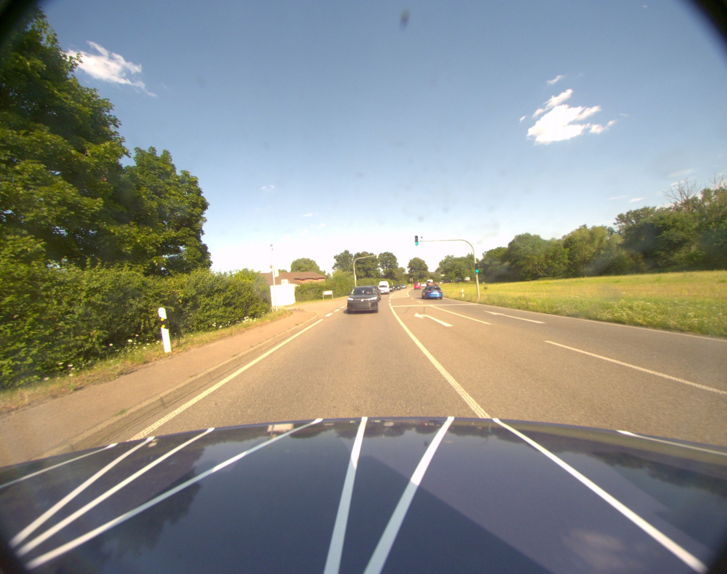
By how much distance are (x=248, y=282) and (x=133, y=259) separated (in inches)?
237

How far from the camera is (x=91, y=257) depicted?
8.02 meters

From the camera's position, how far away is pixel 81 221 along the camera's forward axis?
20.0ft

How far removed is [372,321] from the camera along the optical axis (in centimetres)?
1236

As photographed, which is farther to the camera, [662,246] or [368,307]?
[662,246]

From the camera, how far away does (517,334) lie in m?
8.02

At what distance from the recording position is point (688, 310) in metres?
8.45

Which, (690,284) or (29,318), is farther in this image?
(690,284)

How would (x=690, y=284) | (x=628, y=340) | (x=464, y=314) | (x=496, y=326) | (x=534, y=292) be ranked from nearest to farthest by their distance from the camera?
(x=628, y=340) → (x=496, y=326) → (x=464, y=314) → (x=690, y=284) → (x=534, y=292)

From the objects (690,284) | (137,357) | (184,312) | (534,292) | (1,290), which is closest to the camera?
(1,290)

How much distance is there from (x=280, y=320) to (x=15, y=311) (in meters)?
8.48

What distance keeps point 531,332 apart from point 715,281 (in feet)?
51.8

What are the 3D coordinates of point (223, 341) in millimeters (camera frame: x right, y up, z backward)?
(-4222, -1547, -7640)

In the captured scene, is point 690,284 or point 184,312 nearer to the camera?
point 184,312

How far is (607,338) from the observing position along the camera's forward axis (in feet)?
22.7

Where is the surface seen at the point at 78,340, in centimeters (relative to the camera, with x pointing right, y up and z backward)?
(-536, -94, -477)

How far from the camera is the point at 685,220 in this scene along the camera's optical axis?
46.6 metres

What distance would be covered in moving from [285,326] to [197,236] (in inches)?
323

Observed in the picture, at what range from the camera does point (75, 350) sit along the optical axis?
4763 millimetres

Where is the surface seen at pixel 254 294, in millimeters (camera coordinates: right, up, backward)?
(-5456, -227, -12624)

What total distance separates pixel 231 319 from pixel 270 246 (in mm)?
8792

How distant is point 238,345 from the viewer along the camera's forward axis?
277 inches

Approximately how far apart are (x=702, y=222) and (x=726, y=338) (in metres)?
59.1
